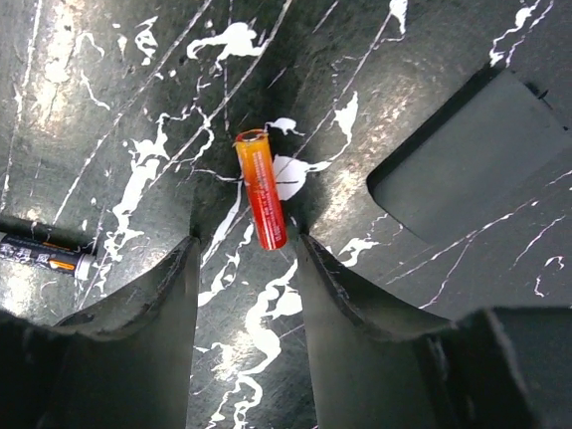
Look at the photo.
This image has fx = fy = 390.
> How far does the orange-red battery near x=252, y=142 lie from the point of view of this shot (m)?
0.120
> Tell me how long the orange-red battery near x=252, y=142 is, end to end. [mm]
43
